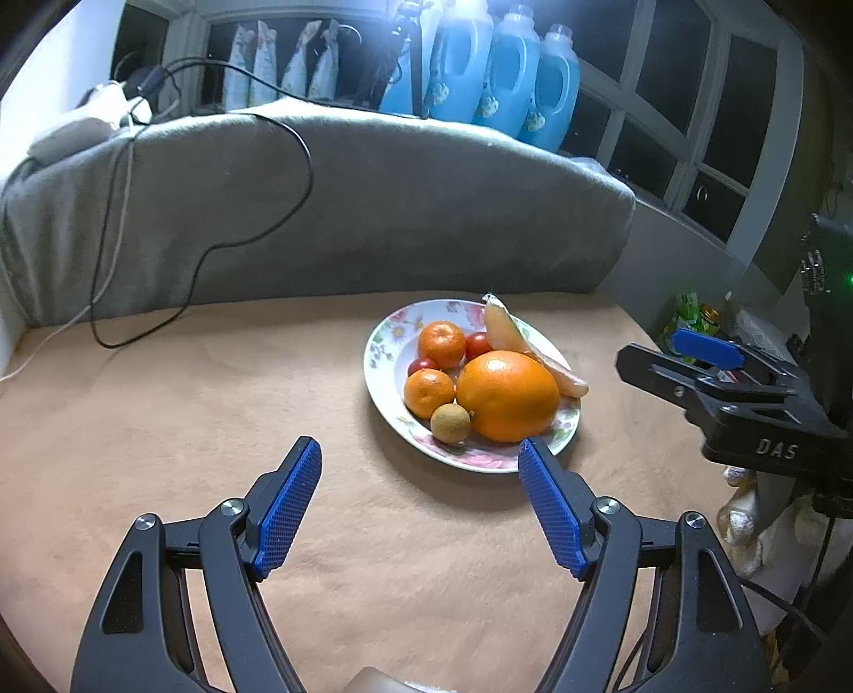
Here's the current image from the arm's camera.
Operator: From this view, does the small brown round fruit seen at (451, 422) appear narrower than 5 centimetres?
[a] No [b] Yes
Robot: b
Operator: Using the wrist camera's axes, express the position of the flowered plate seen at (392, 345) relative to the small brown round fruit seen at (451, 422) as left/right, up/down and forward/back distances.
[a] 4.2 centimetres to the right; 5.0 centimetres down; 7.1 centimetres forward [b] 4.2 centimetres to the left; 5.0 centimetres down; 7.1 centimetres forward [c] 4.2 centimetres to the right; 5.0 centimetres up; 7.1 centimetres forward [d] 4.2 centimetres to the left; 5.0 centimetres up; 7.1 centimetres forward
Robot: d
